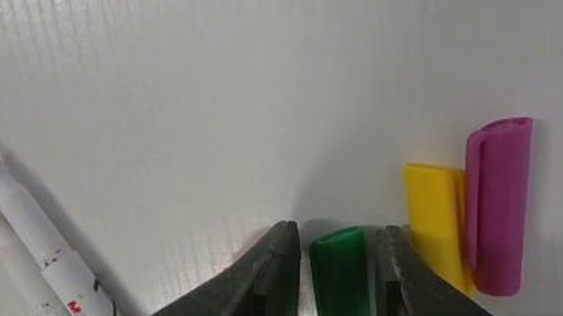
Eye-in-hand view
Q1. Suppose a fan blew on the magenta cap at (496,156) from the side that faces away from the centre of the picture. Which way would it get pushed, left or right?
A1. left

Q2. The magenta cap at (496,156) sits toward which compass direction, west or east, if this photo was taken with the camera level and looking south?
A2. west

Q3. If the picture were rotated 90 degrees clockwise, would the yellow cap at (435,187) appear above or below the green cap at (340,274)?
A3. below

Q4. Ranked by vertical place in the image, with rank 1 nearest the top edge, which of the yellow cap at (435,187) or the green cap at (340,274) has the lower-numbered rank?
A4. the yellow cap

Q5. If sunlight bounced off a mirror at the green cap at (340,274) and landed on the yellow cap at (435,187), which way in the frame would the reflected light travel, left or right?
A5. right

